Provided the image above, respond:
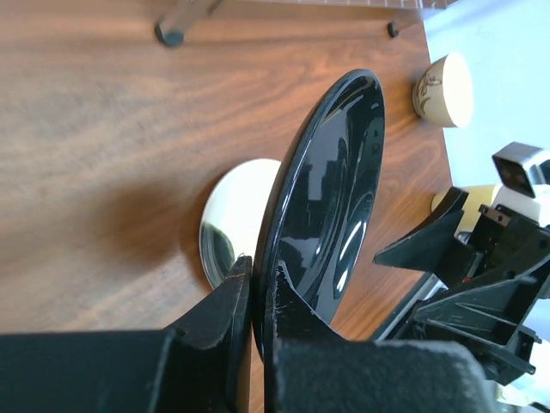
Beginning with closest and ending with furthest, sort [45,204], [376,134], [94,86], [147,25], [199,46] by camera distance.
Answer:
[376,134]
[45,204]
[94,86]
[147,25]
[199,46]

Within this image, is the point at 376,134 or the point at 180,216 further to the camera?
the point at 180,216

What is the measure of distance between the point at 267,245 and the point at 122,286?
196mm

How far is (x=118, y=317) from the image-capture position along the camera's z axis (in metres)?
0.257

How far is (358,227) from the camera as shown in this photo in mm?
222

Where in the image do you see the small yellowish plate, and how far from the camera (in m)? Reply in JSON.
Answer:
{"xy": [236, 219], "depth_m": 0.324}

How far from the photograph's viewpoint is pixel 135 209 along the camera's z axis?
0.266m

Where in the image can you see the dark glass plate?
(331, 198)

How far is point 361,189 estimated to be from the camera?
0.214 metres

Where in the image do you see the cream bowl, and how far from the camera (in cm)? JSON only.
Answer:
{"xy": [447, 89], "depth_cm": 50.8}

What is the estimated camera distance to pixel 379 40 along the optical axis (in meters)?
0.497

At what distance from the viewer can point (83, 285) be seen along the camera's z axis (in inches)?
9.50

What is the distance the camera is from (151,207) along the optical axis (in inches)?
10.80

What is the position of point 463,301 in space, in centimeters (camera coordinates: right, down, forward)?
(15.2, 7.6, 27.5)

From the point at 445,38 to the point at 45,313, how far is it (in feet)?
2.349

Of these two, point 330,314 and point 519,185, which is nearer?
point 330,314

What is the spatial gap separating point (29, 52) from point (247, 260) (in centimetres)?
21.6

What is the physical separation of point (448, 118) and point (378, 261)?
0.965ft

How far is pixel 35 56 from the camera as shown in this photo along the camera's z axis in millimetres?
224

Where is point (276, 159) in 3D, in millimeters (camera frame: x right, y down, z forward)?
(-5, -53, 362)
